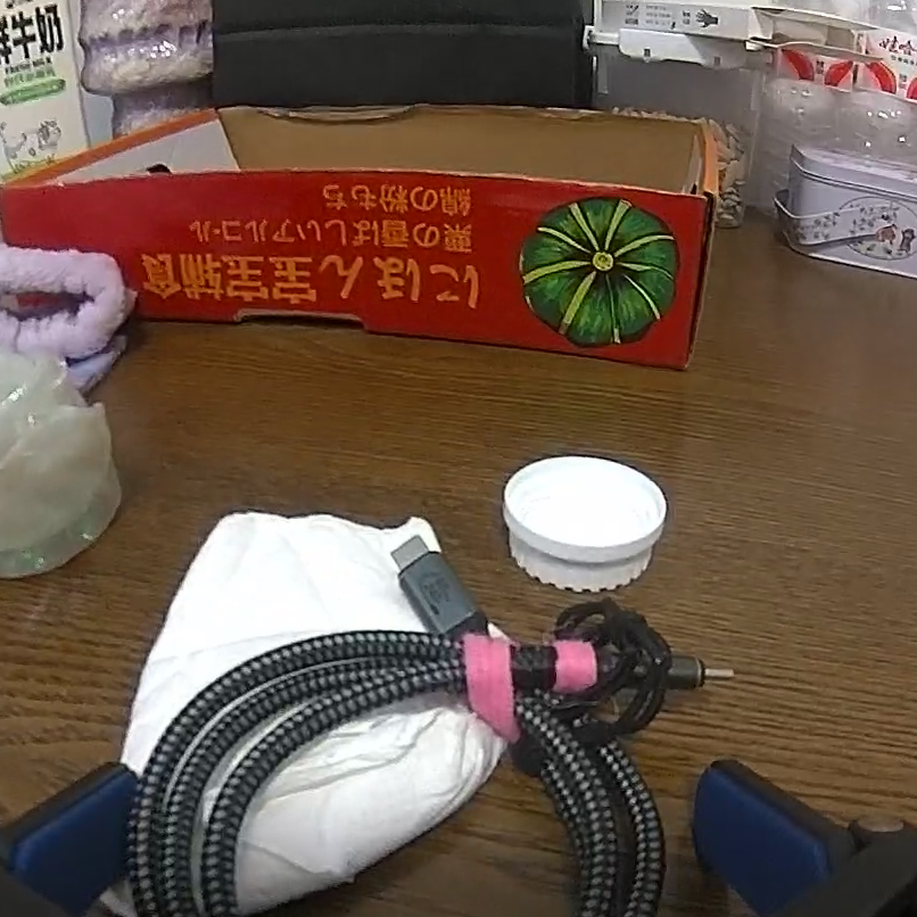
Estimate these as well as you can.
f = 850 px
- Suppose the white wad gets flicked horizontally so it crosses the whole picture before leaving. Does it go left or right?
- right
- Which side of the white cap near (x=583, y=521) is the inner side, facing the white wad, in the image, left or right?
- left
